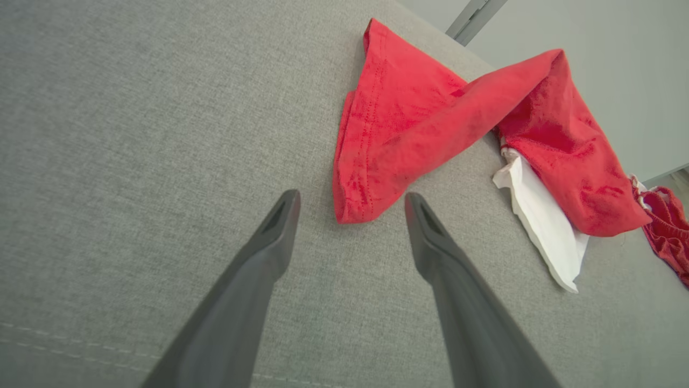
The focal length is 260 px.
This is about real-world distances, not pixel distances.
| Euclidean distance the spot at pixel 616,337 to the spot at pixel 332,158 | 13.0 in |
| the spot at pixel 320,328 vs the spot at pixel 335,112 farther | the spot at pixel 335,112 |
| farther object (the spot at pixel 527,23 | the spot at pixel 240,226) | the spot at pixel 527,23 |
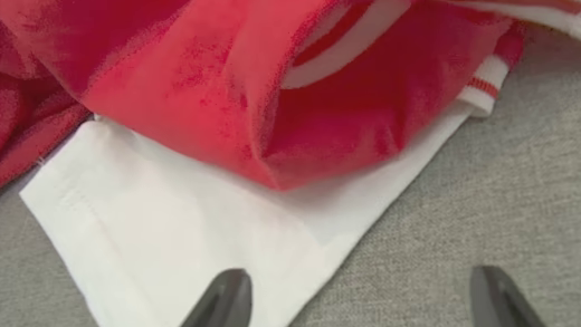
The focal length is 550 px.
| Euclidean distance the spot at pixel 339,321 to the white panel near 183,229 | 2.4 in |
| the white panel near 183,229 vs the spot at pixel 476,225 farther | the white panel near 183,229 |
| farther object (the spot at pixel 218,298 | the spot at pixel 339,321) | the spot at pixel 339,321 |
